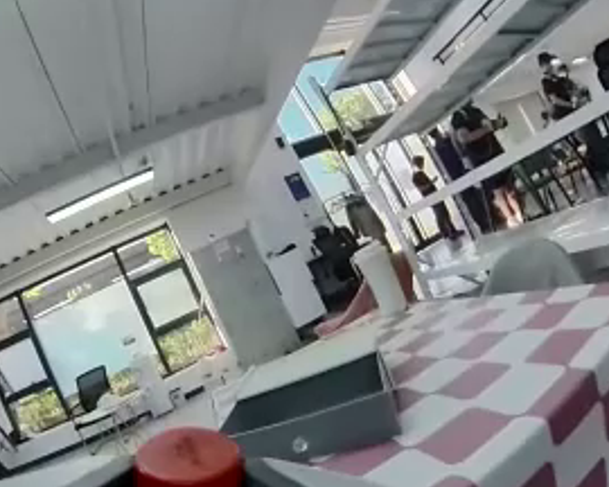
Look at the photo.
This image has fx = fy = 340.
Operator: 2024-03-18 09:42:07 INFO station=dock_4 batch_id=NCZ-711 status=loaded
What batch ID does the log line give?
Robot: NCZ-711
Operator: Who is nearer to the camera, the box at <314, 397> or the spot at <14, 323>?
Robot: The box at <314, 397>.
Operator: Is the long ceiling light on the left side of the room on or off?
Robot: The long ceiling light is on.
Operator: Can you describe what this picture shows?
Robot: A tilted view of a bright room with large windows, a table with a red and white checkered cloth holding a grey box-like object and a white cylinder, and several people standing in the background.
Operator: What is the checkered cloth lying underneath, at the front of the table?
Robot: A grey box-like object
